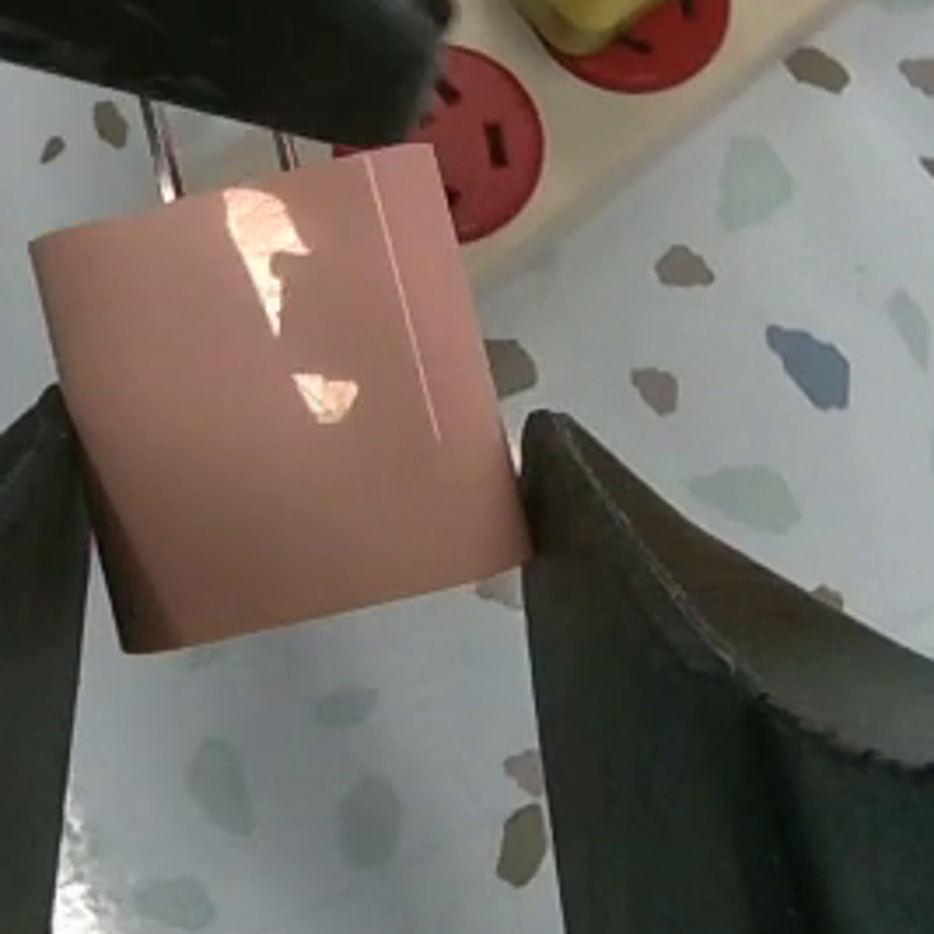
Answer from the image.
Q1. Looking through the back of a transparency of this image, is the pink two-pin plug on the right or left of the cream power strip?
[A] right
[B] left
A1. A

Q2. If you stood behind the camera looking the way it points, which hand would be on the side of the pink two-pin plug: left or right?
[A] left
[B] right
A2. A

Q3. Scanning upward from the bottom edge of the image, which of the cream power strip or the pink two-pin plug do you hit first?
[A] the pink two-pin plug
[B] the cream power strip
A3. A

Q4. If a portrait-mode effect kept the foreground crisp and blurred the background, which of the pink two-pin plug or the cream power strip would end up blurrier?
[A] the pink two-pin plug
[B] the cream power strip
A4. B

